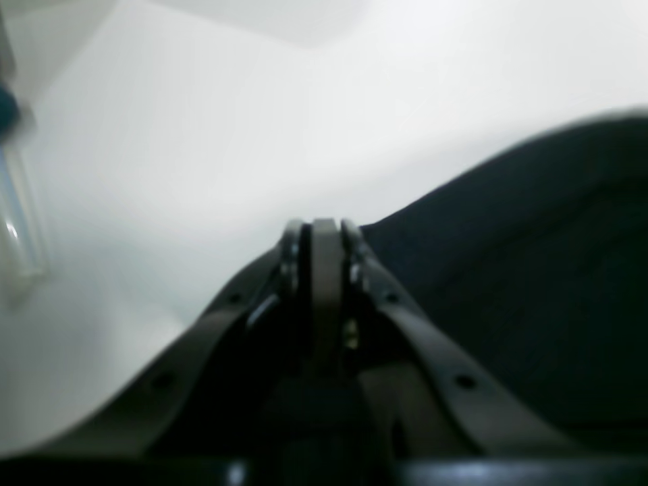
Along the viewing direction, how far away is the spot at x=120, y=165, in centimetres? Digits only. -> 24.5
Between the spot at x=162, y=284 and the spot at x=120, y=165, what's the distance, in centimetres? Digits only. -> 8.9
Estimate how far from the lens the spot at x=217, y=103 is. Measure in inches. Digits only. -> 9.9
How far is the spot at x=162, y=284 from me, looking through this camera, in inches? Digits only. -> 8.8
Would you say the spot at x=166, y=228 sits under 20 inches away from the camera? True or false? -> True
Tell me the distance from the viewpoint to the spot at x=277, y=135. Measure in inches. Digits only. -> 9.6
